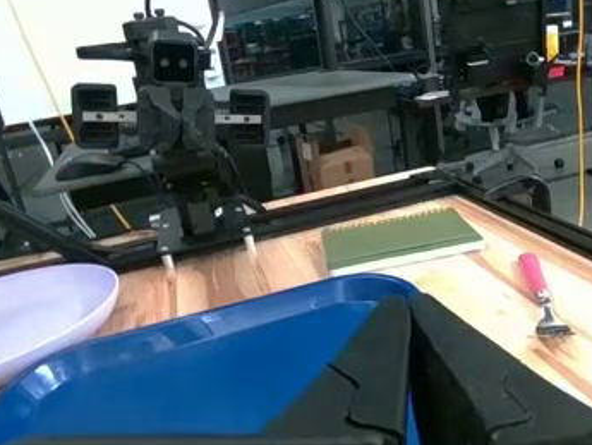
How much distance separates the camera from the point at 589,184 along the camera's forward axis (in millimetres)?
2997

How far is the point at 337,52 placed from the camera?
159.3 centimetres

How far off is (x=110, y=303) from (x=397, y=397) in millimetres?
519

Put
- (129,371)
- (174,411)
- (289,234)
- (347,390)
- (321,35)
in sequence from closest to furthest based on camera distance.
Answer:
(347,390)
(174,411)
(129,371)
(289,234)
(321,35)

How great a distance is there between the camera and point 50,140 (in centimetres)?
291.6

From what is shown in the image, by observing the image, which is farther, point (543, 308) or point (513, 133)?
point (513, 133)

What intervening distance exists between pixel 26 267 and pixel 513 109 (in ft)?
9.286

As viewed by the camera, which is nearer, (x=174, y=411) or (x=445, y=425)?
(x=445, y=425)

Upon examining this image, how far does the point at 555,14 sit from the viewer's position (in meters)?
2.411

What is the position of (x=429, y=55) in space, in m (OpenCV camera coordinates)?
(0.868, -1.074, 3.522)

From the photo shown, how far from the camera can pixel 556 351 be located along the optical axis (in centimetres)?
40.5

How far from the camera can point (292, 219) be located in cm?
78.6

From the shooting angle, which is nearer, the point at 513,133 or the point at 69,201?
the point at 69,201

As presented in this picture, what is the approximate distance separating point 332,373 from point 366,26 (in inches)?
146.43

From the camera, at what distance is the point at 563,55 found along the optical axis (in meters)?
2.382

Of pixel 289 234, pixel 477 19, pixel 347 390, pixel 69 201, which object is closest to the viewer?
pixel 347 390

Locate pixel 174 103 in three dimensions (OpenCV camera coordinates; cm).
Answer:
(-11.7, -11.6, 56.3)

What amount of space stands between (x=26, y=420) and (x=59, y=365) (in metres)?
0.052

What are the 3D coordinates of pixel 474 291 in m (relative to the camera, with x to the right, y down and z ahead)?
(0.171, 0.065, 0.517)

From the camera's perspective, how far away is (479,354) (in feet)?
0.248

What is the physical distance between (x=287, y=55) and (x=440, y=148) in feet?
3.613

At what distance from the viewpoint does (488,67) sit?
7.214 feet

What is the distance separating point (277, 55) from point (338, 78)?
7.178 ft
